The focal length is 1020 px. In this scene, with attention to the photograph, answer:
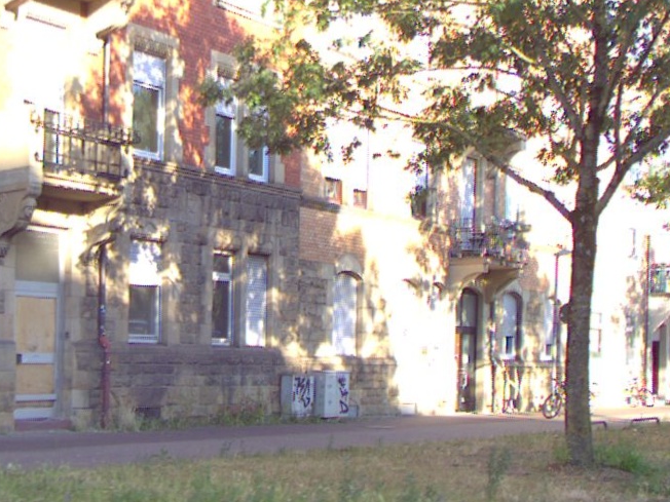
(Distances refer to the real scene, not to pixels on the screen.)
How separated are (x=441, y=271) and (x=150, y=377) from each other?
11.3 metres

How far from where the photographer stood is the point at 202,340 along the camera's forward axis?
67.8 ft

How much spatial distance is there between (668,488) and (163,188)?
1101 cm

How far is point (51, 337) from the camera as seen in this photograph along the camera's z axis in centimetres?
1767

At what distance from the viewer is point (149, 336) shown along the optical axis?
65.0 ft

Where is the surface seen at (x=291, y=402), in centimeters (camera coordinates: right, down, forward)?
(-94, 318, 2237)

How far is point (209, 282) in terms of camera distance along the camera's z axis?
2466 centimetres

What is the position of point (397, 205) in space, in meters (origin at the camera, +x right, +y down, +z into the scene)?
(1.46, -1.07, 26.99)

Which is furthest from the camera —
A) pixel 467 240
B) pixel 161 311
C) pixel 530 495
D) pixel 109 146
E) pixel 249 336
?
pixel 467 240

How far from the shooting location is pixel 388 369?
26.2 metres

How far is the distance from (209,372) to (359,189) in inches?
300

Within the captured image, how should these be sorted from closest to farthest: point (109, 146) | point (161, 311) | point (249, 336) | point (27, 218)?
point (27, 218), point (109, 146), point (161, 311), point (249, 336)

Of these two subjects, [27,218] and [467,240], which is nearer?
[27,218]

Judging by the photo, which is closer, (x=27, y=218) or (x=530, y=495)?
(x=530, y=495)

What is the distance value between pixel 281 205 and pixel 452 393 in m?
8.64

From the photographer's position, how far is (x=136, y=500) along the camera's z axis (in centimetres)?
861

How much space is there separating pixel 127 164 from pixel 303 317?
7058mm

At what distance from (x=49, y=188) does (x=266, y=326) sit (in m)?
7.09

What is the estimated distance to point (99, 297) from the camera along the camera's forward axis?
18357mm

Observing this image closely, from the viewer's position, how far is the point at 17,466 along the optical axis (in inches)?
421

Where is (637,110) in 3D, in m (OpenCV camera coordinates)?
(3.89, -1.76, 15.06)

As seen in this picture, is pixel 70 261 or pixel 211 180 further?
pixel 211 180

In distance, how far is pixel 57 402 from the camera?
17.7 meters
